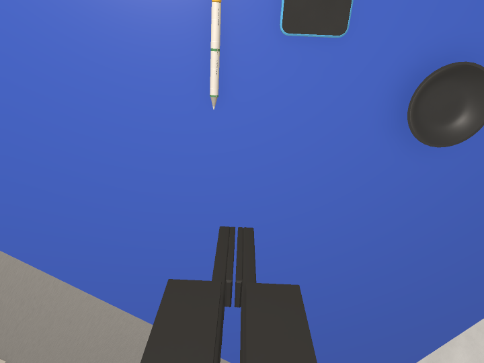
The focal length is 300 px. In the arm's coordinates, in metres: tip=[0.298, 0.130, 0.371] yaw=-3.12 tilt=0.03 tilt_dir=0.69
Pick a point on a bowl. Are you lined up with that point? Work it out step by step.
Bowl: pixel (448, 105)
Spot straight below the gripper: (247, 102)
Gap right in the picture ~ 0.245 m
Gap up in the picture ~ 0.012 m
Picture right, in the arm's axes = (cos(yaw), sin(yaw)) = (cos(-3.12), sin(-3.12)) = (-1.000, -0.022)
Picture up, in the arm's axes = (-sin(yaw), cos(yaw)) = (0.022, -1.000)
Move = gap right * picture right + gap up * picture up = 0.245 * (-1.000, -0.022) + 0.012 * (0.022, -1.000) = (-0.245, -0.017) m
Goal = tip + move = (0.298, 0.130) + (-0.245, -0.017) = (0.053, 0.113) m
Length of the move = sqrt((-0.245)**2 + (-0.017)**2) = 0.246 m
Lined up (within 0.02 m)? 0.246 >= 0.02, so no
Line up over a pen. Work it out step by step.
Pen: pixel (215, 50)
Spot straight below the gripper: (247, 102)
Gap right in the picture ~ -0.040 m
Gap up in the picture ~ 0.058 m
Picture right, in the arm's axes = (cos(yaw), sin(yaw)) = (cos(-3.12), sin(-3.12)) = (-1.000, -0.022)
Picture up, in the arm's axes = (-sin(yaw), cos(yaw)) = (0.022, -1.000)
Move = gap right * picture right + gap up * picture up = -0.040 * (-1.000, -0.022) + 0.058 * (0.022, -1.000) = (0.041, -0.057) m
Goal = tip + move = (0.298, 0.130) + (0.041, -0.057) = (0.339, 0.073) m
Length of the move = sqrt(0.041**2 + (-0.057)**2) = 0.070 m
Lined up before moving (within 0.02 m)? 0.070 >= 0.02, so no
